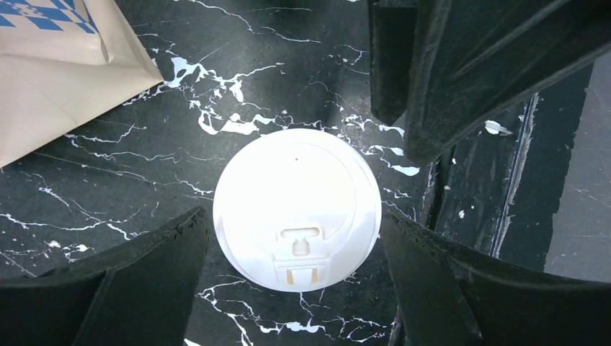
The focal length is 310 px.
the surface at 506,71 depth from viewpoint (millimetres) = 103
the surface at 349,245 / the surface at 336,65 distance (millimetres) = 184
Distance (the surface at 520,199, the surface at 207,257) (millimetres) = 300
